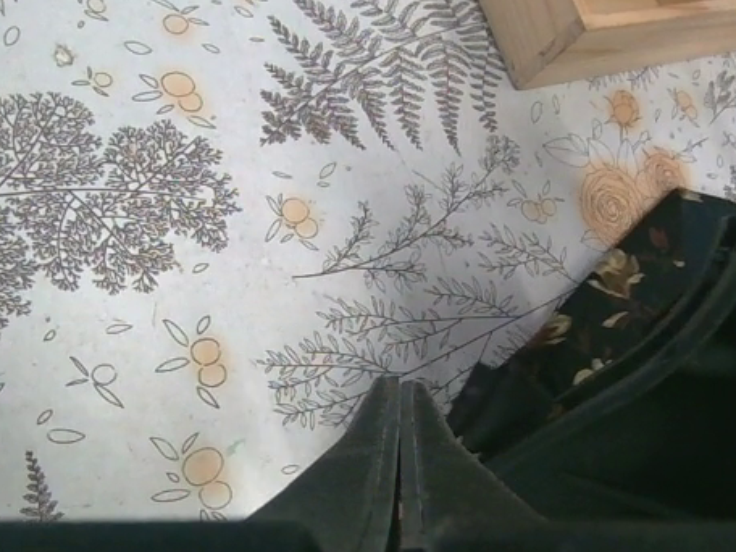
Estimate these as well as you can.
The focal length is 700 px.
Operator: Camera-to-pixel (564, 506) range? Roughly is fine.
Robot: 0.17m
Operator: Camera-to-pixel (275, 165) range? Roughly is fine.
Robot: 0.26m
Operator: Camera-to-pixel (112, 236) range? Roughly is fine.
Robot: 0.23m
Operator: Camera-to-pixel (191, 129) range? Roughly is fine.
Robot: 0.25m
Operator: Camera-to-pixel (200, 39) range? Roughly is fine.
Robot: 0.26m
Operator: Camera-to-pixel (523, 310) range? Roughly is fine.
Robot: 0.28m
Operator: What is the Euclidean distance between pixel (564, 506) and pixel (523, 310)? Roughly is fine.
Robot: 0.12m
